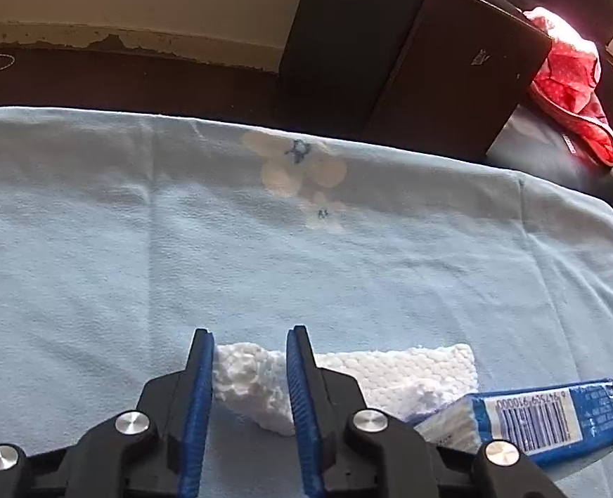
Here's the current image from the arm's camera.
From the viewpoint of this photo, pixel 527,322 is 20 cm away.
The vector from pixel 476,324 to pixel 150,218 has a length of 15 cm.
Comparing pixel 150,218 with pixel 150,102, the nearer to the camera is pixel 150,218.
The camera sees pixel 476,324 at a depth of 18 cm.
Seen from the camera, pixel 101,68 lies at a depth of 100 cm.
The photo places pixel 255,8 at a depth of 104 cm.
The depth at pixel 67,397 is 11 cm.
